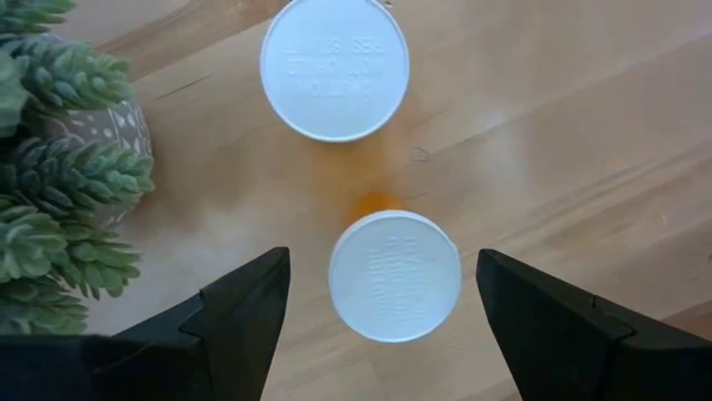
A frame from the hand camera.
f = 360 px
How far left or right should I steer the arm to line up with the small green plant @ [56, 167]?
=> 8.9cm to the left
